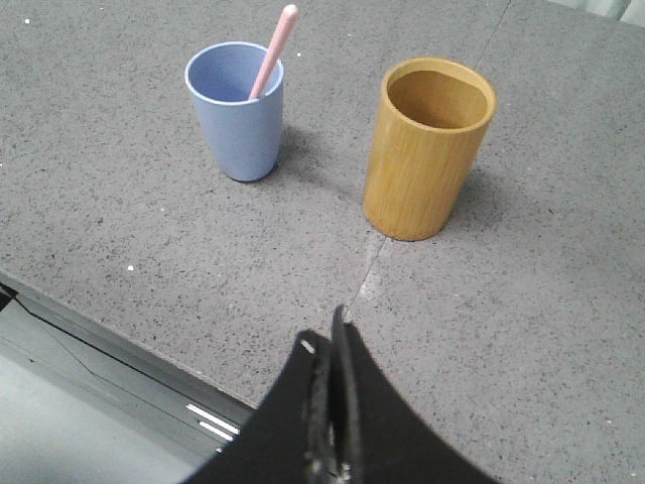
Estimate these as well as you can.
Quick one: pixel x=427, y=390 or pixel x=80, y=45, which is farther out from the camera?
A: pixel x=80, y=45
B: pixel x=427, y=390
A: pixel x=80, y=45
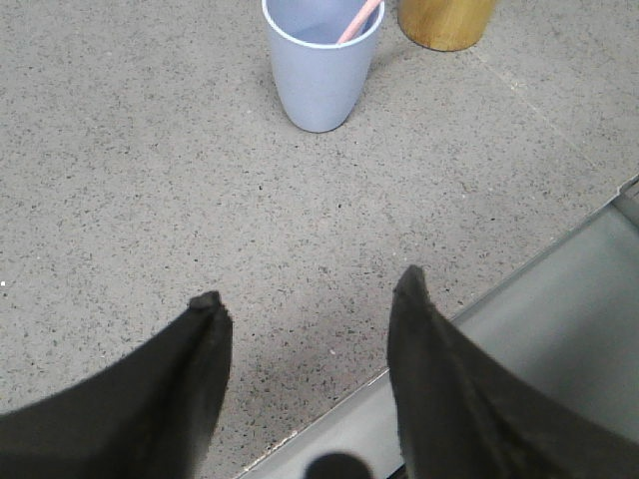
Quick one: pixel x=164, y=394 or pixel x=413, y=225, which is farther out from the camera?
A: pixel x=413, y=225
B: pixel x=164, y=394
A: pixel x=413, y=225
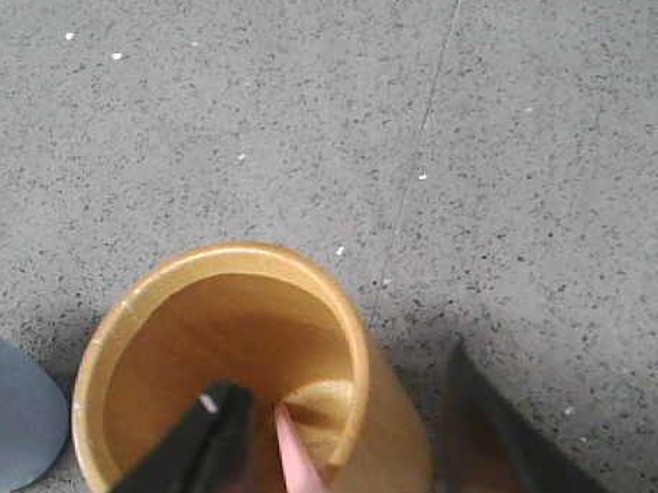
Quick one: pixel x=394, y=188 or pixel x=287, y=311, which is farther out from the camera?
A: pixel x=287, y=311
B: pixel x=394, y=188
B: pixel x=394, y=188
